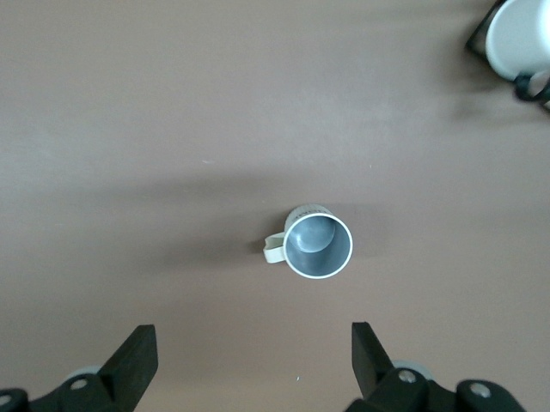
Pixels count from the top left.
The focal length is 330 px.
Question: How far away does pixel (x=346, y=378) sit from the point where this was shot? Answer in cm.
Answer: around 53.9 cm

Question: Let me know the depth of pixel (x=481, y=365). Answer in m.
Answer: around 0.534 m

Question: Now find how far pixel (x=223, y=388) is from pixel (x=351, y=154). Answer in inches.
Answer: around 16.8 in

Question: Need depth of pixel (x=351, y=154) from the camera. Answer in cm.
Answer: around 47.8 cm

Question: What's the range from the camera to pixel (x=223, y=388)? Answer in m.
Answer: around 0.543 m

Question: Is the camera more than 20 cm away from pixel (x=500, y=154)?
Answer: yes

